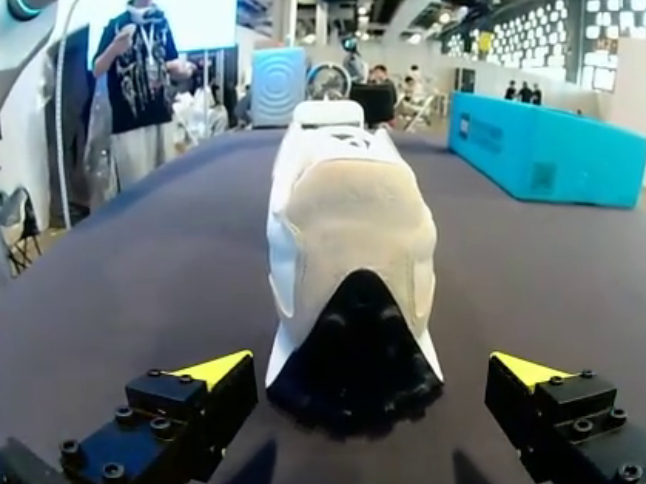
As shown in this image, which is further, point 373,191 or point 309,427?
point 309,427

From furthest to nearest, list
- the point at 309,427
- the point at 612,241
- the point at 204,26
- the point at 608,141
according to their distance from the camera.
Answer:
the point at 204,26 → the point at 608,141 → the point at 612,241 → the point at 309,427

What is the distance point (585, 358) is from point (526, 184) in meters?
0.32

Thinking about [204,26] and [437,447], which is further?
[204,26]

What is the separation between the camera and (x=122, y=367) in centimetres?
17.0

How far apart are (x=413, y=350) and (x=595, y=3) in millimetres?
7362

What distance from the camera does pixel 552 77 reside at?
15.581 ft

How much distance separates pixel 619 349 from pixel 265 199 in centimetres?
40.9

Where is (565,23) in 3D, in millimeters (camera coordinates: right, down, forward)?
(4560, -4418, 3964)

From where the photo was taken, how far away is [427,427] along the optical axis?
0.14 meters

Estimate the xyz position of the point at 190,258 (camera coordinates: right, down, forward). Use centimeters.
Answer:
(-12.6, 1.5, 28.9)

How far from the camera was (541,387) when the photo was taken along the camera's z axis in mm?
62

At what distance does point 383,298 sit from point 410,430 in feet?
0.27

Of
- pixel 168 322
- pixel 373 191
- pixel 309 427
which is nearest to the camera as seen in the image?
pixel 373 191

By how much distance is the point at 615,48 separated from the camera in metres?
3.16

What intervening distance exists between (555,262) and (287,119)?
3311mm

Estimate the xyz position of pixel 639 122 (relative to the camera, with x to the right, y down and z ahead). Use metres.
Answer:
(5.080, -2.029, 3.129)

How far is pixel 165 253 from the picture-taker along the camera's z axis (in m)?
0.30

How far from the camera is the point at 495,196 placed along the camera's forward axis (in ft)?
1.38

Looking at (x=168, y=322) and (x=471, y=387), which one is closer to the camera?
(x=471, y=387)

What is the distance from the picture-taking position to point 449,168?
1.789ft

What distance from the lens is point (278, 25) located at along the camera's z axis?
15.677 ft

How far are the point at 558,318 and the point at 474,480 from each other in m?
0.15
